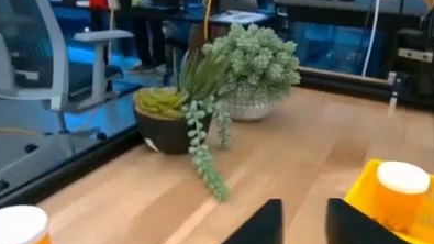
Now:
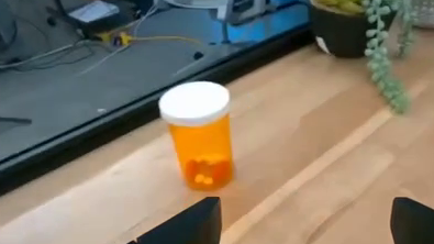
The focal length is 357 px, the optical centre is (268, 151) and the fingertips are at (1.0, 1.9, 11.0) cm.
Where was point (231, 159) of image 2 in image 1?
out of view
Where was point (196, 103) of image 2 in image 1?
[7, 231]
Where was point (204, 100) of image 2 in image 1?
[17, 227]
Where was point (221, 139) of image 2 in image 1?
out of view
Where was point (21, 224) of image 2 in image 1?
out of view
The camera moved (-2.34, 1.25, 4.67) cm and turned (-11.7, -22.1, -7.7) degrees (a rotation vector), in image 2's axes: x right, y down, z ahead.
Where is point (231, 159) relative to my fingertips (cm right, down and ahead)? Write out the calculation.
Match in image 1: out of view, so can't triangulate
Depth by eye ~ 25.6 cm
Right of the camera = (x - centre x) * depth / focal length = (231 - 268) * 25.6 / 357 = -2.7 cm
Down from the camera = (y - centre y) * depth / focal length = (159 - 151) * 25.6 / 357 = 0.6 cm
Offset = (right, down, depth) - fingertips = (-2.7, 0.6, 25.6) - (1.0, 1.9, 11.0) = (-3.7, -1.3, 14.6) cm
Between the fingers? no
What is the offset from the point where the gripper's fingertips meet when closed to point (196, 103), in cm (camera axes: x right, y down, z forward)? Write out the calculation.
Match in image 1: (7, 231)
Lens distortion: small
Without the rotation = (7, 231) rotated by (11.7, 22.1, 7.7) degrees = (178, 128)
Parallax in y = 128 - 103 = 25 px
Pixels from centre = 128 - 151 = -23 px
Depth = (focal length * move down - pixels from centre * move ahead) / parallax = (357 * 1.25 - (-23) * 4.67) / 25 = (446.25 - (-107.41)) / 25 = 553.66 / 25 = 22.1 cm
Right of the camera = (x - centre x) * depth / focal length = (196 - 268) * 22.1 / 357 = -4.5 cm
Down from the camera = (y - centre y) * depth / focal length = (103 - 151) * 22.1 / 357 = -3.0 cm
Offset = (right, down, depth) - fingertips = (-4.5, -3.0, 22.1) - (1.0, 1.9, 11.0) = (-5.5, -4.9, 11.1) cm
Between the fingers? no
